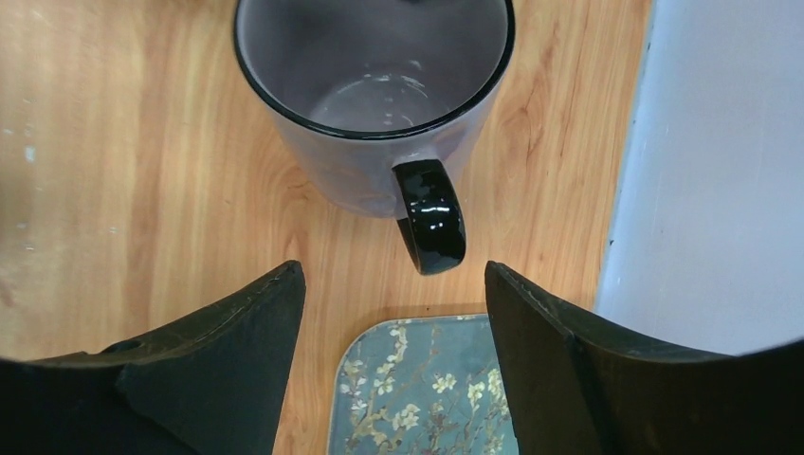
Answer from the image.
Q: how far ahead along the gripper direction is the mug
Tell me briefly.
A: Approximately 9.0 centimetres.
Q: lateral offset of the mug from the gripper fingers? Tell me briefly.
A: That's 0.5 centimetres right.
